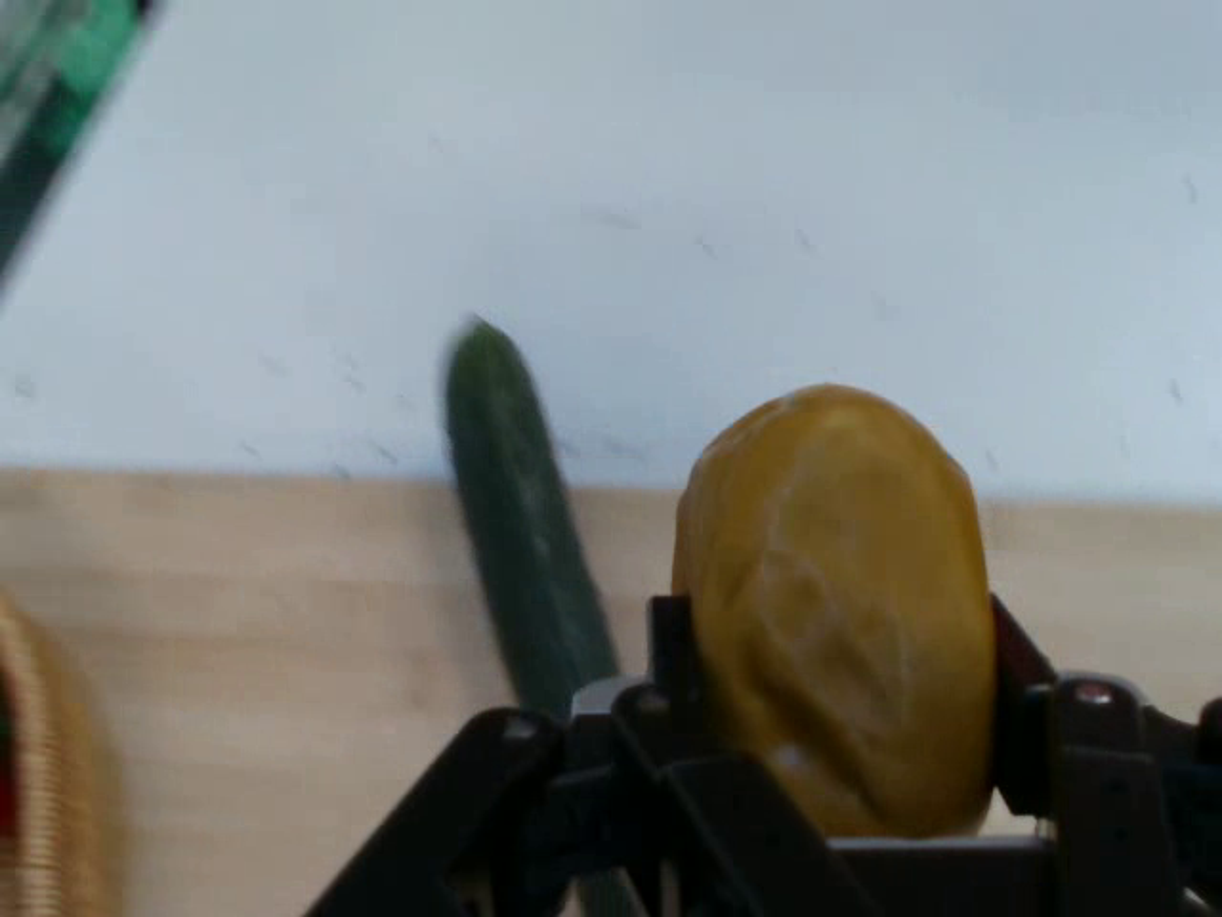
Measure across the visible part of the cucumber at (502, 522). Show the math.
Physical span ~ 3.8 cm
Opposite edges: (466, 534), (567, 503)
Span in pixels = sqrt((567 - 466)**2 + (534 - 503)**2) = 106 px
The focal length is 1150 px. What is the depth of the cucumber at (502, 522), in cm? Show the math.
Depth = focal length * physical span / span in pixels = 1150 * 3.8 / 106 = 41.2 cm
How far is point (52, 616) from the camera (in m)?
0.458
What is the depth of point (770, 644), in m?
0.151
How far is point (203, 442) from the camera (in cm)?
50.1
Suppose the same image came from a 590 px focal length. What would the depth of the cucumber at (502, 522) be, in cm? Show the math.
Depth = focal length * physical span / span in pixels = 590 * 3.8 / 106 = 21.2 cm
